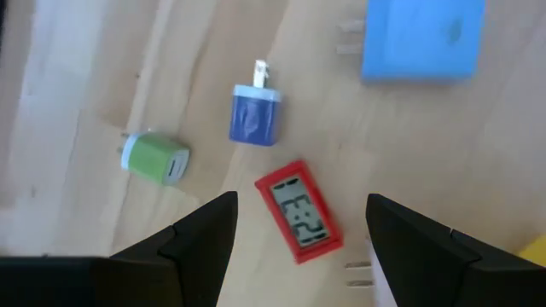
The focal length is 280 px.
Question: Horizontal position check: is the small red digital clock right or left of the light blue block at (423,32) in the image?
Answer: left

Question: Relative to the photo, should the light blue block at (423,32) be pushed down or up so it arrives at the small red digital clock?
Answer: down

